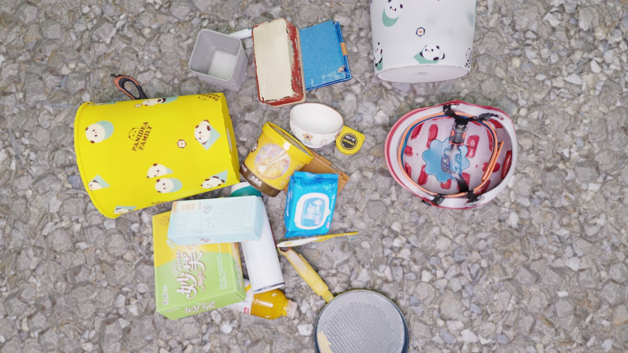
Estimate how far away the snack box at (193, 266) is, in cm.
89.7
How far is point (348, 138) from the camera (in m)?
0.946
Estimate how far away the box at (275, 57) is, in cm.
93.8
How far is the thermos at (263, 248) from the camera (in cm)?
90.8
